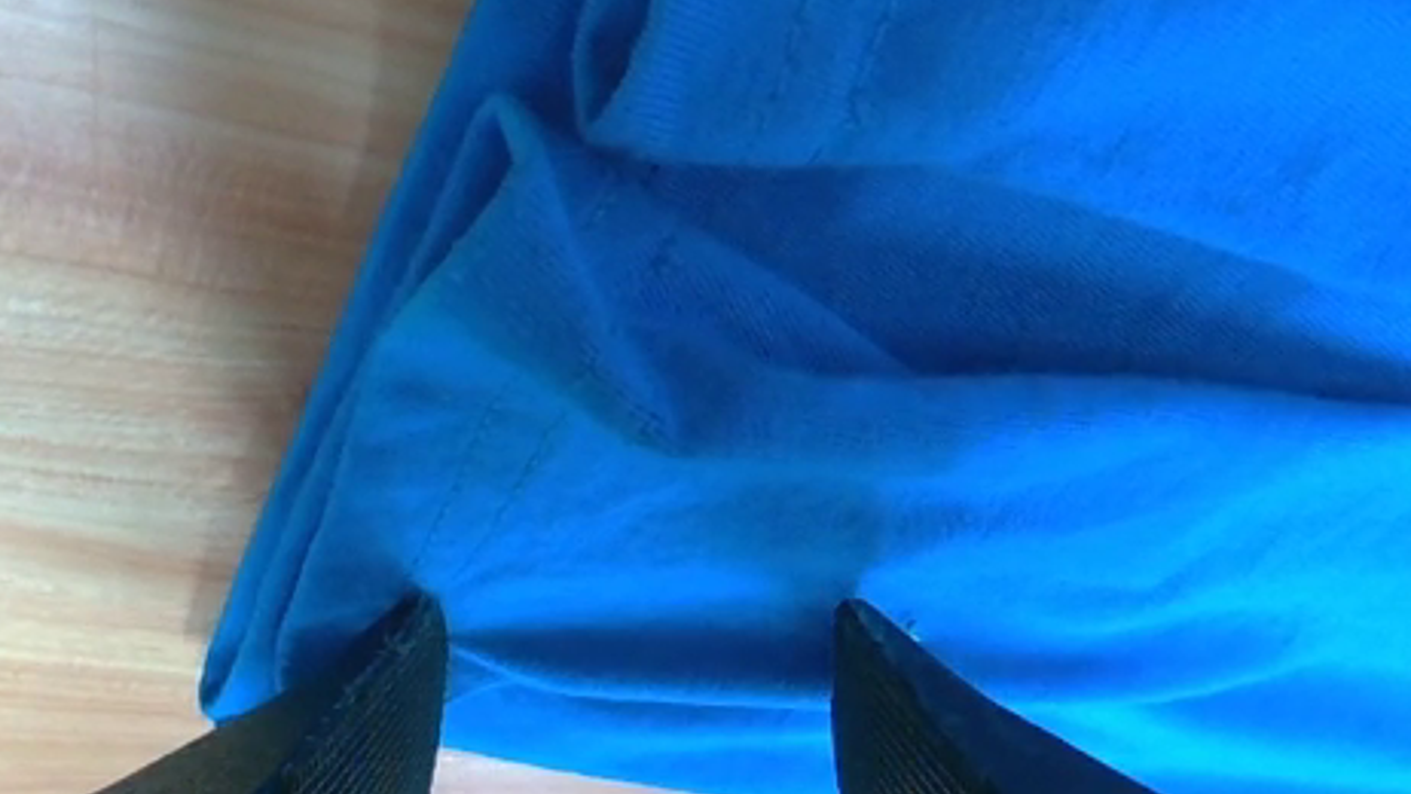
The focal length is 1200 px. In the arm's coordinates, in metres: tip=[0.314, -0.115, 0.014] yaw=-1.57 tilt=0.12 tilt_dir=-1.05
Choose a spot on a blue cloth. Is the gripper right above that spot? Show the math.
Blue cloth: pixel (1000, 184)
Spot straight below the gripper: (632, 612)
Error right in the image: about 0.034 m
Error up in the image: about 0.060 m
Image right, in the arm's axes = (cos(yaw), sin(yaw)) = (cos(-1.57), sin(-1.57)) = (0.001, -1.000)
Image up, in the arm's axes = (-sin(yaw), cos(yaw)) = (1.000, 0.001)
Move = error right * image right + error up * image up = 0.034 * (0.001, -1.000) + 0.060 * (1.000, 0.001) = (0.060, -0.034) m
New position = tip + move = (0.314, -0.115) + (0.060, -0.034) = (0.374, -0.149) m
Distance to move = sqrt(0.060^2 + (-0.034)^2) = 0.069 m
Lined up (within 0.02 m)? 0.069 >= 0.02, so no
